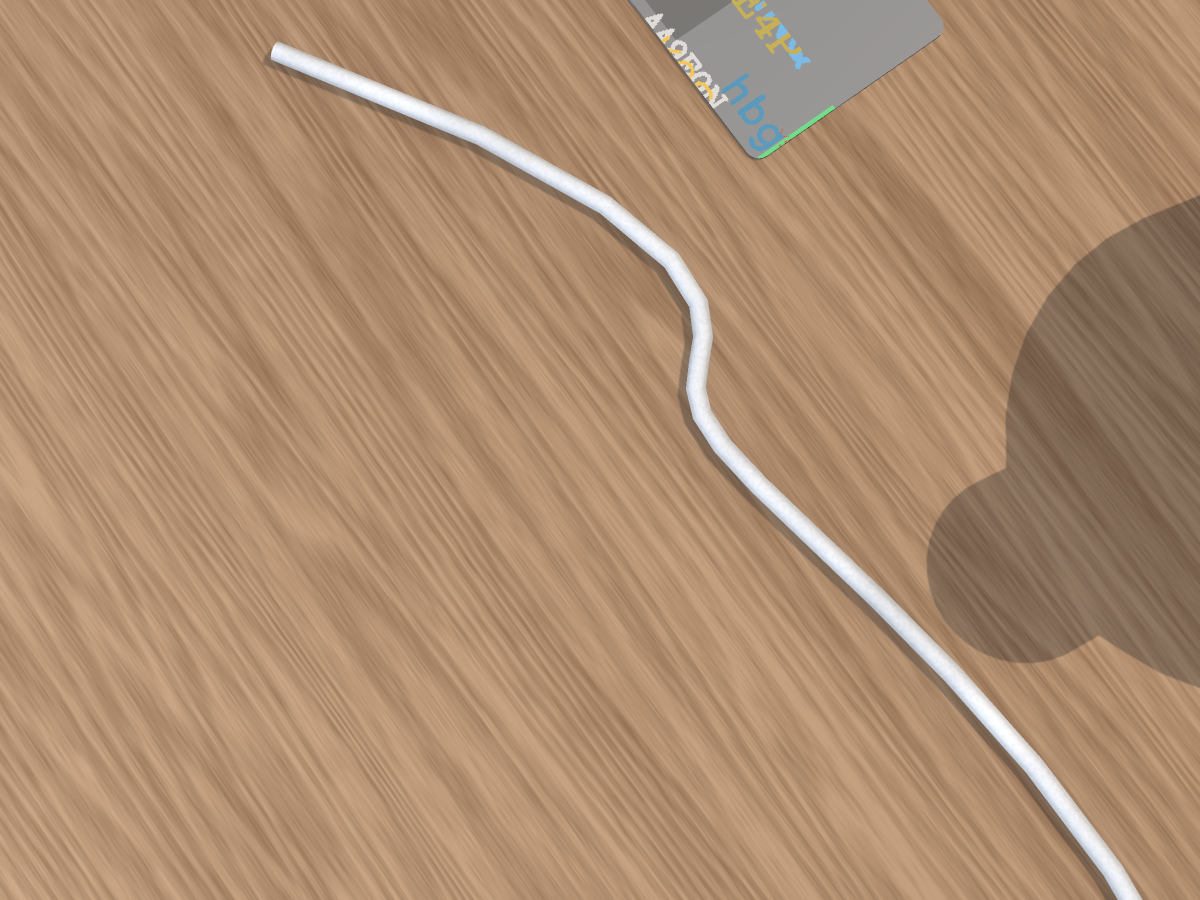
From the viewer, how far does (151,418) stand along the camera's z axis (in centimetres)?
35.2

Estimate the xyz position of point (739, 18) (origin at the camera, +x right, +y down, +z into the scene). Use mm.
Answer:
(31, -97, 366)

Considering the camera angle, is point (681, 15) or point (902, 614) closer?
point (902, 614)

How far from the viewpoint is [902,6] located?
36.7 cm

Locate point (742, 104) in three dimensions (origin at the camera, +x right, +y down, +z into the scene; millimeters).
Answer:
(32, -77, 363)

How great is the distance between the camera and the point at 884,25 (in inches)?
14.41

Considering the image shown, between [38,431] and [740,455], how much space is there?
15.1 centimetres

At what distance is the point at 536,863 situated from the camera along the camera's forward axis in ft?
1.109

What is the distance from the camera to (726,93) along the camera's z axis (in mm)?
363

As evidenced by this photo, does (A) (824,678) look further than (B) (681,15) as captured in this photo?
No

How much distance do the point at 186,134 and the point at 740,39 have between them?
0.125 metres

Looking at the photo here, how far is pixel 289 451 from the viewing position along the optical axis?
35.1 cm

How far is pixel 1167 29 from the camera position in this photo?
36.7cm

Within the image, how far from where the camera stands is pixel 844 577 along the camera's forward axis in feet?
1.129

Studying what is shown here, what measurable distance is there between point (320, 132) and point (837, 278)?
0.389 ft

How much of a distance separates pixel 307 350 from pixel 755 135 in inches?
4.30

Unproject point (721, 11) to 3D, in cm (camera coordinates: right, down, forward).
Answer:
(2.7, -9.8, 36.6)

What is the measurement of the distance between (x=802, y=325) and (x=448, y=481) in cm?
8.4

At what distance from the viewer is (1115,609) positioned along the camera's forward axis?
34.7cm
